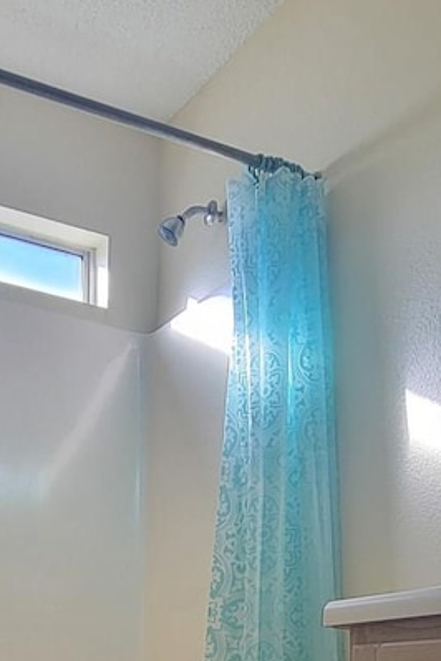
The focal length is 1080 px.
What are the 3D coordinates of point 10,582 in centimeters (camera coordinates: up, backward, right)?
(-68, -286, -57)

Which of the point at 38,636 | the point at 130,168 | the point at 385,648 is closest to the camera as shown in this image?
the point at 385,648

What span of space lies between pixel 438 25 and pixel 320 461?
3.01 ft

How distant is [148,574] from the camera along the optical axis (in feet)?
10.1

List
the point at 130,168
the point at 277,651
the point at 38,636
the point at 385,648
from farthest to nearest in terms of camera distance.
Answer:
the point at 130,168 > the point at 38,636 > the point at 277,651 > the point at 385,648

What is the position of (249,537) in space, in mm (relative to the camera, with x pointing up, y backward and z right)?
(-441, -2274, 63)

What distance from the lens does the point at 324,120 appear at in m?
2.67

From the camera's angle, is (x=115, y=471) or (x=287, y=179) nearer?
(x=287, y=179)

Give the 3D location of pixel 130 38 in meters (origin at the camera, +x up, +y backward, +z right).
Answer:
(0.76, -3.05, -0.24)

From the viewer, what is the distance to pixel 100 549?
305 centimetres

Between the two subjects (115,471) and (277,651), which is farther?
(115,471)

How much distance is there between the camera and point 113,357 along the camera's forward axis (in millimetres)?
3226

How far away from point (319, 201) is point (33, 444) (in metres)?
1.06

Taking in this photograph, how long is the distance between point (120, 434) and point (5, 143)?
0.89 meters

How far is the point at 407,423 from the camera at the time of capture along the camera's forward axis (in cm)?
222

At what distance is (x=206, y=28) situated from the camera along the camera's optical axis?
3.01 m

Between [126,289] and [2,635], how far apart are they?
1.11m

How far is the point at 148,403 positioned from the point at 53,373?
31 cm

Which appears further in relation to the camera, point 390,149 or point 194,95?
point 194,95

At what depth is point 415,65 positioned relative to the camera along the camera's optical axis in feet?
7.85

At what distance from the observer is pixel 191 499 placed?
2.91 metres

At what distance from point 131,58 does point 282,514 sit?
146cm

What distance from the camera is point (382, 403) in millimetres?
2306
